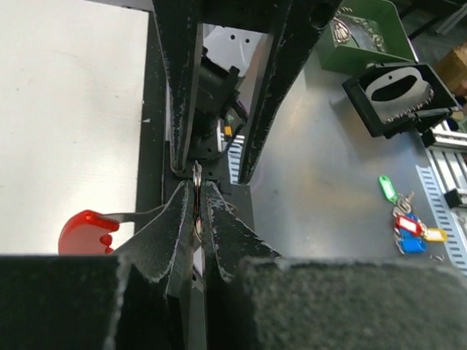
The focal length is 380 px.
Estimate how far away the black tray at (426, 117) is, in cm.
73.6
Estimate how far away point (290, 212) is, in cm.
57.2
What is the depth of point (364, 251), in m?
0.57
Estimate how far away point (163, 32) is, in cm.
14.2
